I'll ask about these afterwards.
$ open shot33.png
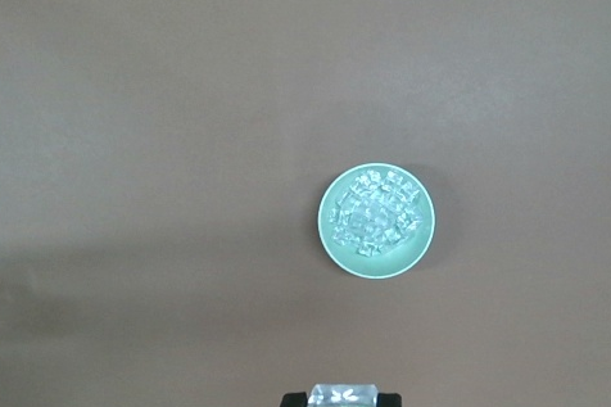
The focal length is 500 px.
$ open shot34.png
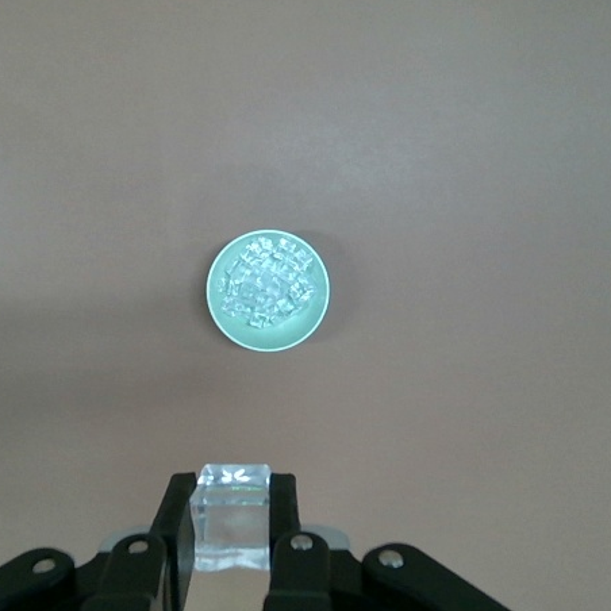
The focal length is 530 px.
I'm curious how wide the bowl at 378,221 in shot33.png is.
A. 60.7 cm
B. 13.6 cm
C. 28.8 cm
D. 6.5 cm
B

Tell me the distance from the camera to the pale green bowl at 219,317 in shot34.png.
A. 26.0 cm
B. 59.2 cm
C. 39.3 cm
B

